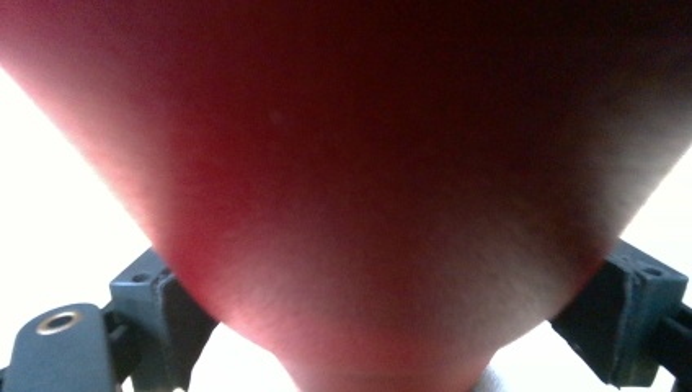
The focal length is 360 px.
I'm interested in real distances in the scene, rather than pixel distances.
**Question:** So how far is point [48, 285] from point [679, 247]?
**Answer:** Approx. 27.5 cm.

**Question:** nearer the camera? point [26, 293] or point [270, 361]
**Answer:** Point [270, 361].

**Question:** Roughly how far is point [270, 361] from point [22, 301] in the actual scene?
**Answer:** Approx. 11.8 cm.

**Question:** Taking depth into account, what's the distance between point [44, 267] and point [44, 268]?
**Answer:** Approx. 0.1 cm.

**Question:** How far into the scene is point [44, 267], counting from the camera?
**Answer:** Approx. 16.7 cm.

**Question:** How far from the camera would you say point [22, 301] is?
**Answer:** Approx. 15.5 cm.

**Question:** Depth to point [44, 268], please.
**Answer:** Approx. 16.6 cm.

